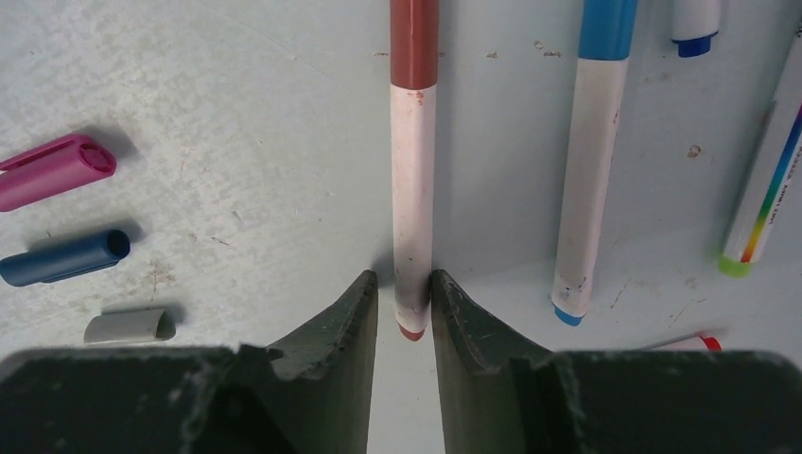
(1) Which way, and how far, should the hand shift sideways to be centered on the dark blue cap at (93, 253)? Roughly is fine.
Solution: Left 0.10 m.
